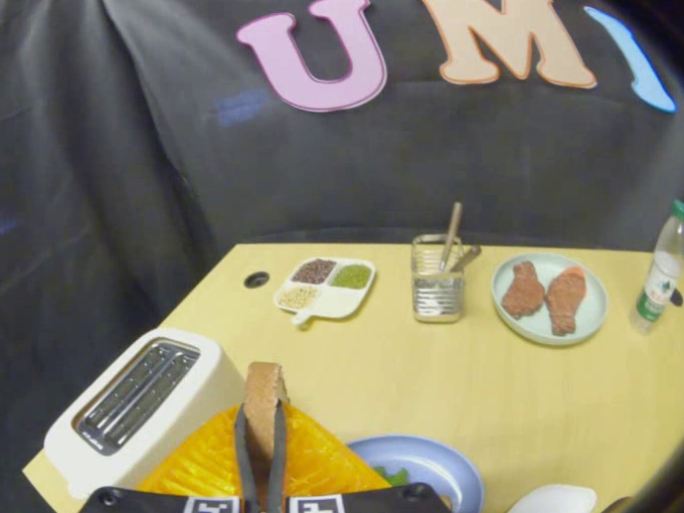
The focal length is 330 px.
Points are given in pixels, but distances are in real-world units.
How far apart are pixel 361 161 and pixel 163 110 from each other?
52.0cm

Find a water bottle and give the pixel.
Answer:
(664, 268)

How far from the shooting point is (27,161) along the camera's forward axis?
0.42 metres

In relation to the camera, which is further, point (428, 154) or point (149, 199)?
point (149, 199)

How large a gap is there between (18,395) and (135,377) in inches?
21.92

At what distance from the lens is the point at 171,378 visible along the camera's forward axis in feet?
0.74

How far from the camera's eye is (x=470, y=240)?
70.9 cm

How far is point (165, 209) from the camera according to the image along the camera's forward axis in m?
0.75

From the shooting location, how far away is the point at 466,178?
0.63 metres

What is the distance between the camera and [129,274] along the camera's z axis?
684 millimetres

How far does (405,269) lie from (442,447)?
14.61 inches

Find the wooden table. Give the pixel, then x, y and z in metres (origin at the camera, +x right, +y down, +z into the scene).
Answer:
(518, 388), at (0.233, 0.176, 0.339)

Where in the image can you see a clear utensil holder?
(438, 278)

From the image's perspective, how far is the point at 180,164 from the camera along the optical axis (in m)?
0.76

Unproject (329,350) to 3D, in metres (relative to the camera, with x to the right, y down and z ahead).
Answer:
(-0.014, 0.151, 0.450)

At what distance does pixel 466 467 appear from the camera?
248 millimetres

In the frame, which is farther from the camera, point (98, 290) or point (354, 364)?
point (98, 290)

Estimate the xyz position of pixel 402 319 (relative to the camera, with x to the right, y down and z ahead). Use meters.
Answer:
(0.094, 0.105, 0.484)

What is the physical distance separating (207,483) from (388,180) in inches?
26.89

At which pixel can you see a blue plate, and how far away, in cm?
[449,469], 25.5 cm

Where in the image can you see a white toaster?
[141,408]
